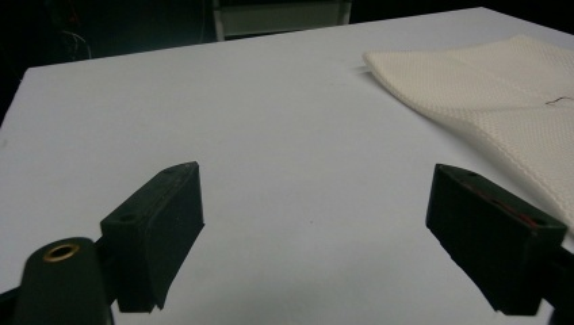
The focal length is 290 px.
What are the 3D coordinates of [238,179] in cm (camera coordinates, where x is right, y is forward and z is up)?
(-3.5, 22.1, -1.3)

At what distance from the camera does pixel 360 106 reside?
303 millimetres

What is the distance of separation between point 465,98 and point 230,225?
0.292m

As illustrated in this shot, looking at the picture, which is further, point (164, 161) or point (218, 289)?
point (164, 161)

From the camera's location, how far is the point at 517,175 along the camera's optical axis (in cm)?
23.5

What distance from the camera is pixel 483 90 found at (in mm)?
340

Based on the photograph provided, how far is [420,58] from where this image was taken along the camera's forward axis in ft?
1.253

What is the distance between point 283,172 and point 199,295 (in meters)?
0.106

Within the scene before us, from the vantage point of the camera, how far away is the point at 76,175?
21.7 cm

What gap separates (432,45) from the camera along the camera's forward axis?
442 millimetres

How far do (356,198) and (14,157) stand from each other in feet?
0.878

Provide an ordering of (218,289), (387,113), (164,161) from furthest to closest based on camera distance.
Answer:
1. (387,113)
2. (164,161)
3. (218,289)

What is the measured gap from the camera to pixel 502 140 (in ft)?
0.869

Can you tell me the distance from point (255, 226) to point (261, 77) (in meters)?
0.207

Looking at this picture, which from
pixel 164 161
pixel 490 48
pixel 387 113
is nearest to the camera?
pixel 164 161

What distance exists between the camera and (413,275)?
169 millimetres

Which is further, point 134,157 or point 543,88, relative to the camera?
point 543,88

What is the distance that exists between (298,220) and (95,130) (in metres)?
0.200

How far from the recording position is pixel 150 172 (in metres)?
0.222

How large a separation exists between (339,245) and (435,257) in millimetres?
59

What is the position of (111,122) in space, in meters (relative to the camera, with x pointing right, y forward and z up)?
(-0.160, 0.268, 0.036)

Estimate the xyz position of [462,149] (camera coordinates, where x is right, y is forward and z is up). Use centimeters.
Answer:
(15.5, 25.6, 1.1)

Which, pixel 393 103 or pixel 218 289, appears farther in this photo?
pixel 393 103
